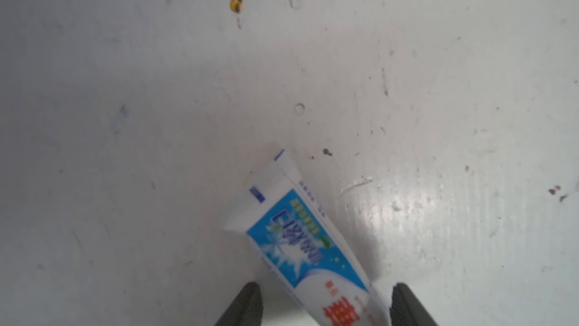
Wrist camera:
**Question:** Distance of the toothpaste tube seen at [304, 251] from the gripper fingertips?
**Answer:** 0.7 inches.

